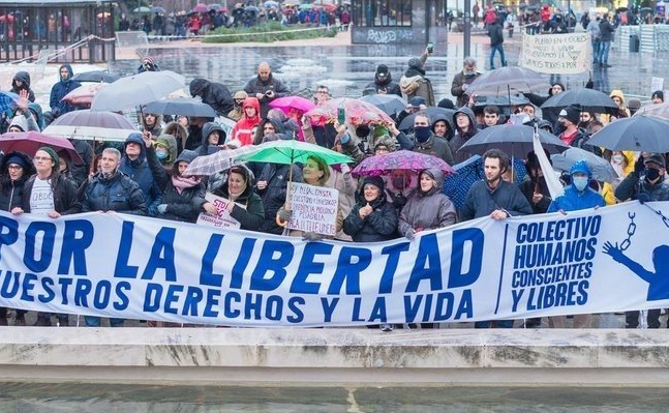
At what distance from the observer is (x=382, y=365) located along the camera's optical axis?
27.9 ft

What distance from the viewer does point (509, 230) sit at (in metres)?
8.98

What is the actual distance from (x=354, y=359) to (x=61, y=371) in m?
1.91

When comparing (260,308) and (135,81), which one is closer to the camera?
(260,308)

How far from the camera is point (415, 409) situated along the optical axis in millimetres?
8217

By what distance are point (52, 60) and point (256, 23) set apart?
111 ft

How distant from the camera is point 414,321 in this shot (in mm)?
8979

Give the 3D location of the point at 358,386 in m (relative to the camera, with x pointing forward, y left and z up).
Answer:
(8.59, -0.15, -1.16)

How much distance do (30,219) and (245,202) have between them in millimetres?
1518

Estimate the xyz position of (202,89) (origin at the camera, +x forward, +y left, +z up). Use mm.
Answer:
(16043, 1593, 1407)

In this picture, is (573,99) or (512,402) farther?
(573,99)

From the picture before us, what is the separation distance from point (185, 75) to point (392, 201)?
77.9ft

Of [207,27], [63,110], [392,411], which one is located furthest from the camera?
[207,27]

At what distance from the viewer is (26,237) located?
921 centimetres

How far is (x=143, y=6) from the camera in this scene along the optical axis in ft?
228

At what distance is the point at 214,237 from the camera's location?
9.03m

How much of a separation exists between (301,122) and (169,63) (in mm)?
25544

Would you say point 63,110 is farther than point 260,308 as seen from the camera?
Yes

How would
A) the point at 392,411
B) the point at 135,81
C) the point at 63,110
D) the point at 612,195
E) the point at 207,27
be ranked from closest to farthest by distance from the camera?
1. the point at 392,411
2. the point at 612,195
3. the point at 135,81
4. the point at 63,110
5. the point at 207,27

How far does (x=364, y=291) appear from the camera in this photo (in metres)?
8.95

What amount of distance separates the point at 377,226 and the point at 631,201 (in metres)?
1.75

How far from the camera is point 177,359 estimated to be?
8501 mm

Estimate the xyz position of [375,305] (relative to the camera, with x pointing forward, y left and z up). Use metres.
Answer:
(8.96, -0.28, -0.67)
